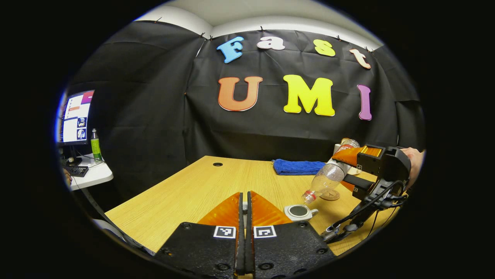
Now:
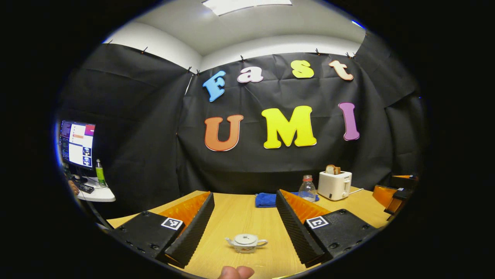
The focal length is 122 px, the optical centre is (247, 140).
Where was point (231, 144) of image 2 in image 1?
[248, 104]
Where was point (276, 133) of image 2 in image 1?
[297, 98]
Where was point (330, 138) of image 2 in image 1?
[346, 112]
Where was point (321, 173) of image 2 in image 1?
[336, 145]
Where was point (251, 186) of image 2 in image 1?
[267, 150]
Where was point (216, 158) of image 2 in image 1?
[230, 118]
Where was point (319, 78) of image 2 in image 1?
[340, 59]
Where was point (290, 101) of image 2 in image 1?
[312, 72]
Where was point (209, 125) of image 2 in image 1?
[224, 85]
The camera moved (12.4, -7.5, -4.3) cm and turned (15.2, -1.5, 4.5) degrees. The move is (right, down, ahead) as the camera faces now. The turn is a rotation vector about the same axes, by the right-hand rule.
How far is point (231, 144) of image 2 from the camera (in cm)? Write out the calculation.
In image 1: (248, 104)
Lens distortion: too large to triangulate
Depth by eye ≈ 81.8 cm
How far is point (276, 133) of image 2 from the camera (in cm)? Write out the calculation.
In image 1: (297, 98)
Lens distortion: too large to triangulate
Depth by eye ≈ 75.9 cm
